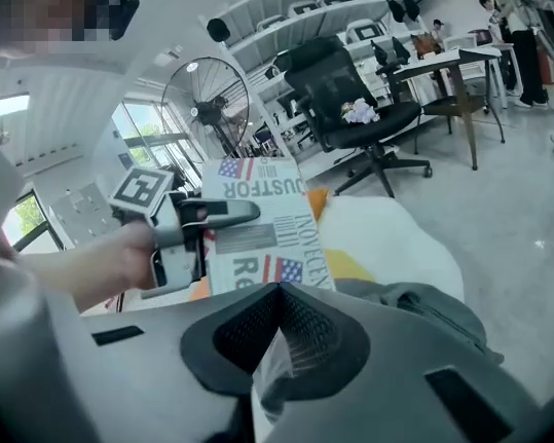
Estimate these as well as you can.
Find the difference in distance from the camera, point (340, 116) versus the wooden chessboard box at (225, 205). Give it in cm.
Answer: not in this picture
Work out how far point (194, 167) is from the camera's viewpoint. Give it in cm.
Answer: 567.4
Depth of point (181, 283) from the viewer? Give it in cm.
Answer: 15.8
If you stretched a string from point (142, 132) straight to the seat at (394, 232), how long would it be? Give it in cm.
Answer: 645.1
